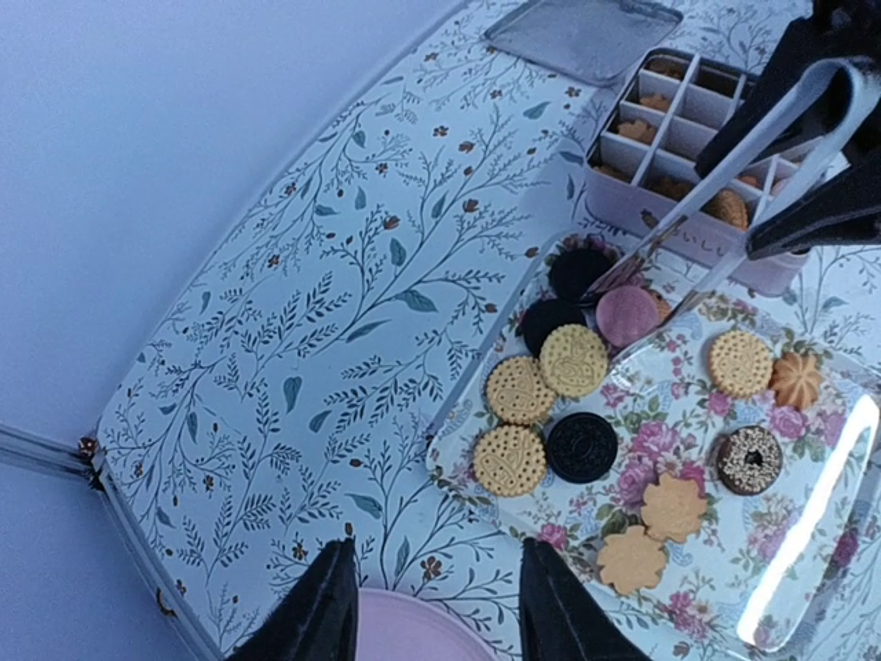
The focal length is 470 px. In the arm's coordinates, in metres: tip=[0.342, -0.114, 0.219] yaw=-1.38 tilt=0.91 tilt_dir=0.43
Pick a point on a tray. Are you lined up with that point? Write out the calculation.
Tray: at (812, 455)
Spot straight below the gripper: (532, 536)
Offset right in the image ~ 0.199 m
Offset up in the image ~ 0.028 m
Image right, in the arm's axes = (cos(yaw), sin(yaw)) = (cos(-1.38), sin(-1.38)) = (0.190, -0.982)
Image up, in the arm's axes = (-sin(yaw), cos(yaw)) = (0.982, 0.190)
Move = offset right * image right + offset up * image up = 0.199 * (0.190, -0.982) + 0.028 * (0.982, 0.190) = (0.065, -0.190) m
New position = tip + move = (0.342, -0.114) + (0.065, -0.190) = (0.407, -0.304) m
Distance to move = sqrt(0.065**2 + (-0.190)**2) = 0.201 m
Lined up (within 0.02 m)? 0.201 >= 0.02, so no
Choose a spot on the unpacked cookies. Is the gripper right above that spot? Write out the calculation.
Unpacked cookies: at (574, 361)
Spot straight below the gripper: (532, 536)
Offset right in the image ~ 0.036 m
Offset up in the image ~ 0.110 m
Image right, in the arm's axes = (cos(yaw), sin(yaw)) = (cos(-1.38), sin(-1.38)) = (0.190, -0.982)
Image up, in the arm's axes = (-sin(yaw), cos(yaw)) = (0.982, 0.190)
Move = offset right * image right + offset up * image up = 0.036 * (0.190, -0.982) + 0.110 * (0.982, 0.190) = (0.115, -0.014) m
New position = tip + move = (0.342, -0.114) + (0.115, -0.014) = (0.457, -0.128) m
Distance to move = sqrt(0.115**2 + (-0.014)**2) = 0.116 m
Lined up (within 0.02 m)? 0.116 >= 0.02, so no
